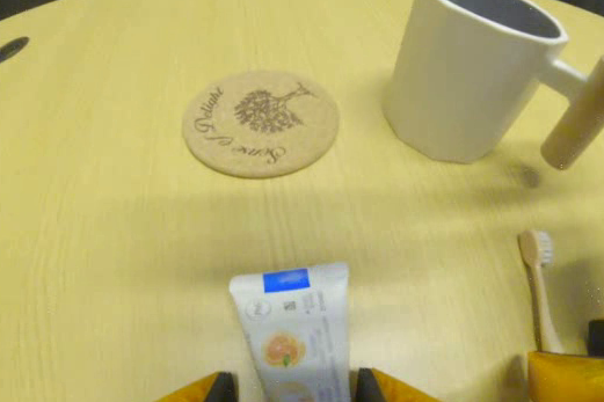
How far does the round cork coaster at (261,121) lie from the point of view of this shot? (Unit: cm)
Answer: Its depth is about 19.8 centimetres.
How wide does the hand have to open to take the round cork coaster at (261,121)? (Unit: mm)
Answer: It measures about 89 millimetres.
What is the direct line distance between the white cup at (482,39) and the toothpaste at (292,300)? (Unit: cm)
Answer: Roughly 14.2 centimetres in a straight line.
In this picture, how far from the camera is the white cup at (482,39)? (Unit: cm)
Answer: Depth: 11.2 centimetres.
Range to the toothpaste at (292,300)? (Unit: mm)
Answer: Roughly 141 millimetres.
